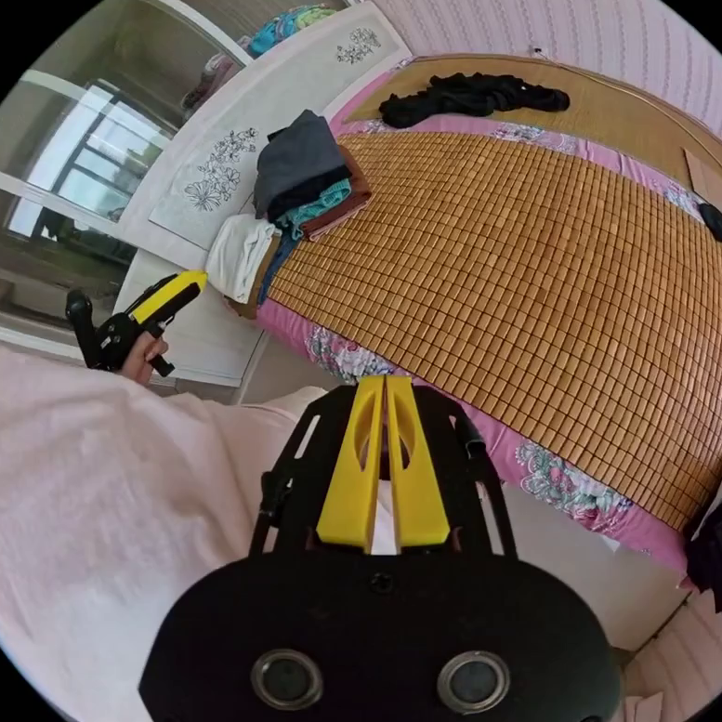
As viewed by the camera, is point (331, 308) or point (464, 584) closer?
point (464, 584)

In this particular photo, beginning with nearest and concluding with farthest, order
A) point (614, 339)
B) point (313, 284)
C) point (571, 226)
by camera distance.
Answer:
point (614, 339)
point (571, 226)
point (313, 284)

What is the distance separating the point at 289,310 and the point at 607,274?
89.1 centimetres

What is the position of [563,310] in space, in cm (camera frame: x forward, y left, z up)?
(45.4, -43.5, 11.6)

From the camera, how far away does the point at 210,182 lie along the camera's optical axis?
0.823 m

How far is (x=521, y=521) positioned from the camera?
2.493 ft

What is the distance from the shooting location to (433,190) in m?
0.663

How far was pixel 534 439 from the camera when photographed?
0.434 m

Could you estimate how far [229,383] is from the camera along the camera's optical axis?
1.525 meters

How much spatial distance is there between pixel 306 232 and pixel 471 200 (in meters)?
0.520

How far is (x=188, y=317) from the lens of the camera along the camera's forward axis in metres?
1.162

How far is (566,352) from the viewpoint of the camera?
0.436 m

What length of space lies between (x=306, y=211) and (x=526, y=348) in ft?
2.330

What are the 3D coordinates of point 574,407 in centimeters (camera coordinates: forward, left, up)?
(40.7, -42.8, -8.8)

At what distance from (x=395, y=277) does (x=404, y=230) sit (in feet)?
0.495

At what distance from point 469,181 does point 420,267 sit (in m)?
0.325

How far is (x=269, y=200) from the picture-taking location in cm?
66.1

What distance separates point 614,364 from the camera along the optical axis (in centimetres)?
37.6

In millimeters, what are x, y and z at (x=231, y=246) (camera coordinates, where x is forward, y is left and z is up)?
(840, 471, 414)

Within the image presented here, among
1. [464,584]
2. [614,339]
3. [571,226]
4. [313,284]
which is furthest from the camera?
[313,284]

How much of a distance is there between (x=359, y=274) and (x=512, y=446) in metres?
0.582

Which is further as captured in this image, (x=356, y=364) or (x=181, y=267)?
(x=181, y=267)
